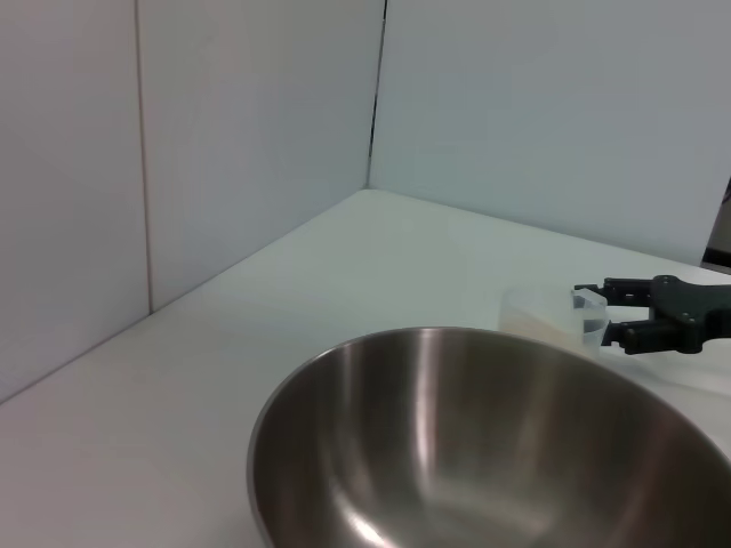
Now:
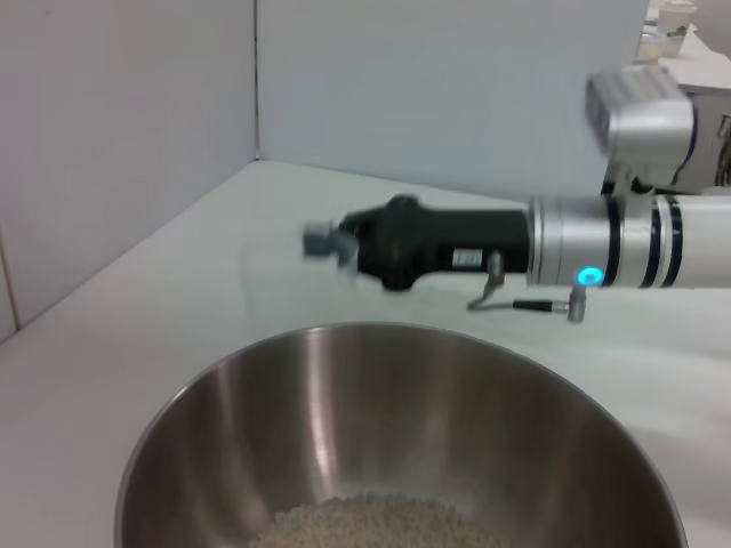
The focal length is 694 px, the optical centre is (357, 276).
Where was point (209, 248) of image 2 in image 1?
[321, 261]
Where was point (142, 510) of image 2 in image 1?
[277, 455]
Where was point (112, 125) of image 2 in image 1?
[254, 141]
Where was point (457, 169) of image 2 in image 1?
[558, 214]
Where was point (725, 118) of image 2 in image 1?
out of view
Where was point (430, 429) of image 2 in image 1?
[525, 436]
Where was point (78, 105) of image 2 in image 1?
[230, 121]
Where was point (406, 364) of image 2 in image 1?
[508, 372]
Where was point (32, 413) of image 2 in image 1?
[166, 381]
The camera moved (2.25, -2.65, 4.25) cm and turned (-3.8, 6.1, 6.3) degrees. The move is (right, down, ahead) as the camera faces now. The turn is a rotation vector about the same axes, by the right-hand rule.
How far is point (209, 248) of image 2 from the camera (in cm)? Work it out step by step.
In image 1: (321, 261)
Lens distortion: small
Without the rotation = (321, 261) rotated by (3.8, -6.1, -6.3) degrees = (242, 223)
Shift in x = 242 - 209 = 33 px
Pixels from centre = 242 - 357 = -115 px
Depth = (focal length * move right - pixels from centre * move ahead) / shift = (694 * 2.25 - (-115) * 4.25) / 33 = (1561.5 - (-488.75)) / 33 = 2050.25 / 33 = 62.1 cm
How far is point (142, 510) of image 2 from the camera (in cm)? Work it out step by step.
In image 1: (277, 455)
Lens distortion: small
Without the rotation = (277, 455) rotated by (3.8, -6.1, -6.3) degrees = (221, 421)
Shift in y = 421 - 510 = -89 px
Pixels from centre = 421 - 276 = 145 px
Depth = (focal length * move down - pixels from centre * move ahead) / shift = (694 * (-2.65) - 145 * 4.25) / (-89) = (-1839.1 - 616.25) / (-89) = -2455.35 / (-89) = 27.6 cm
